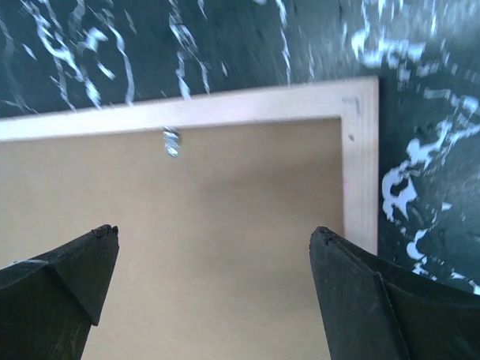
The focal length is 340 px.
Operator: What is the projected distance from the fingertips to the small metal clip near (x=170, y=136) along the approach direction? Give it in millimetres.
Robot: 85
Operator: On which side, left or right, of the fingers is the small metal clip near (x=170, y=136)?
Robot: left
